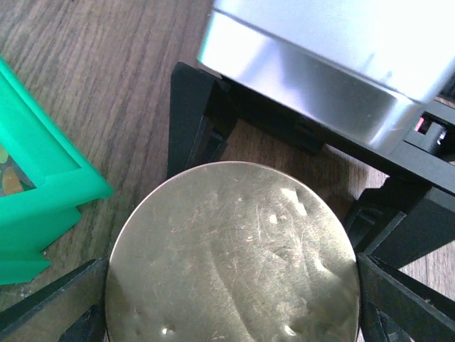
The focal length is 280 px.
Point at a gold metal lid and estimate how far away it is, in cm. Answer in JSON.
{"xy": [232, 253], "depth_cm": 9.0}
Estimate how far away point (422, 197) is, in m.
0.095
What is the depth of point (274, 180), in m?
0.096
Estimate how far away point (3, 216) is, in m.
0.096
